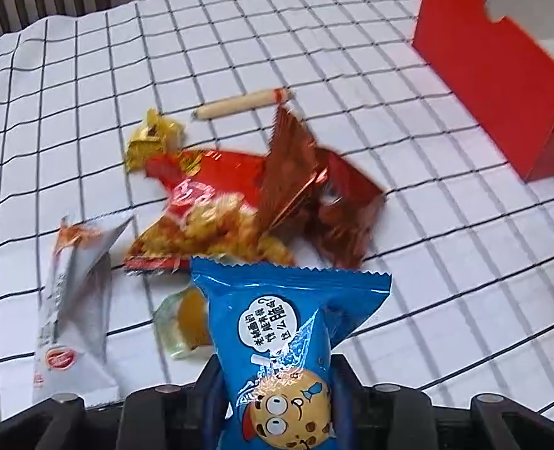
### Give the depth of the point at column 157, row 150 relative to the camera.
0.332 metres, roughly.

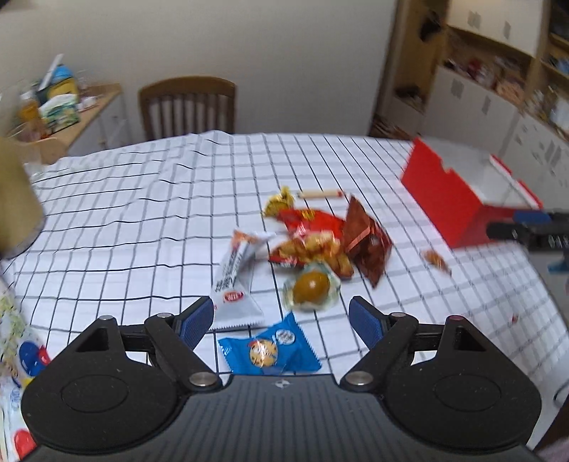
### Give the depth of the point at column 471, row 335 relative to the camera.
0.073 metres, roughly.

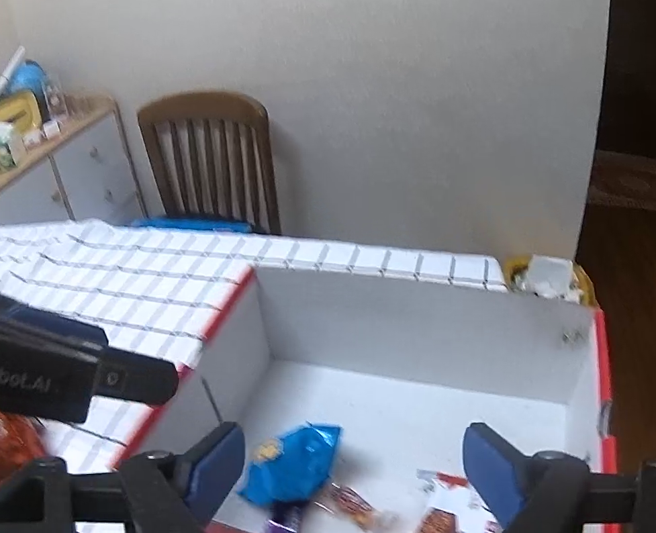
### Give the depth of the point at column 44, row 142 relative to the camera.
1.142 metres, roughly.

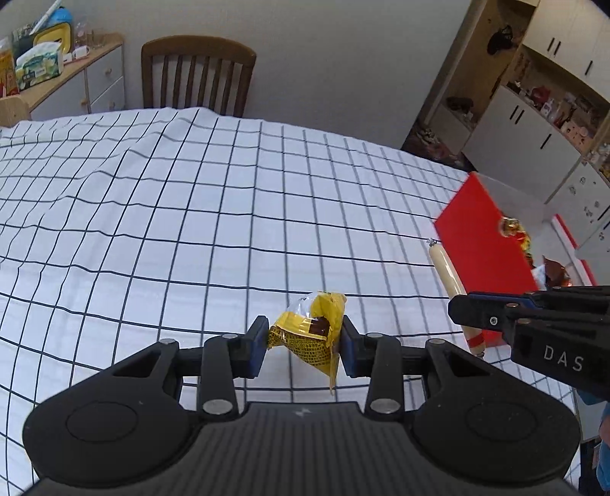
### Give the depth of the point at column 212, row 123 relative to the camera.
0.426 metres, roughly.

